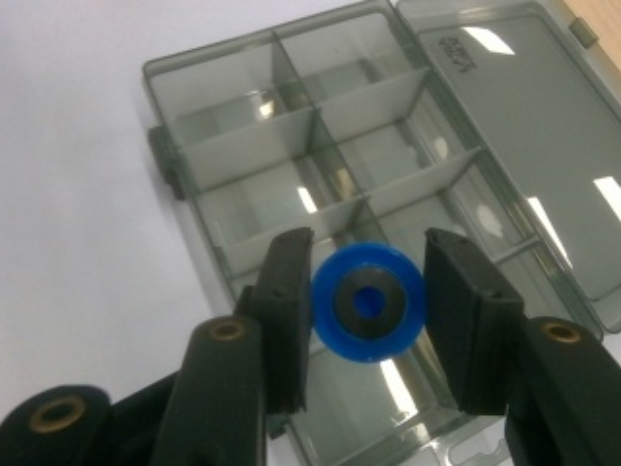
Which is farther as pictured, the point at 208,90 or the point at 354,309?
the point at 208,90

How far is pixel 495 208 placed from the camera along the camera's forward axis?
221mm

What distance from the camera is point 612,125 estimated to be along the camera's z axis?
247 millimetres

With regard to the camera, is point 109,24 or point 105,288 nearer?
point 105,288

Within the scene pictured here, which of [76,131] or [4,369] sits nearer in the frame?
[4,369]

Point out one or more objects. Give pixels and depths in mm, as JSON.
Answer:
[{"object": "blue disc", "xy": [367, 301], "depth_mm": 88}]

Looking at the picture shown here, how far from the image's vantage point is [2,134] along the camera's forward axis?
0.220 m

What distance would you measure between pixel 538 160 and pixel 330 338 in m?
0.205

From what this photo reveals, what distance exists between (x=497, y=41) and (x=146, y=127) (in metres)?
0.216

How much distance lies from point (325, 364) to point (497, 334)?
0.138 m

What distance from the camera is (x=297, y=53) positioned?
225mm

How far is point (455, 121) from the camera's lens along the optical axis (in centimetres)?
20.9

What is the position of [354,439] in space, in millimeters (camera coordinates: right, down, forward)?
(19, 91, 184)

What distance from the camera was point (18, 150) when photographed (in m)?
0.218

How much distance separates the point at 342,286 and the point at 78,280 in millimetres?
158

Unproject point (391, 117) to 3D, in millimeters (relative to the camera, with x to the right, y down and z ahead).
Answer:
(45, -64, 231)

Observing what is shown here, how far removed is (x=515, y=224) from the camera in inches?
7.69

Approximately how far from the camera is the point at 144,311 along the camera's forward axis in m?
0.196
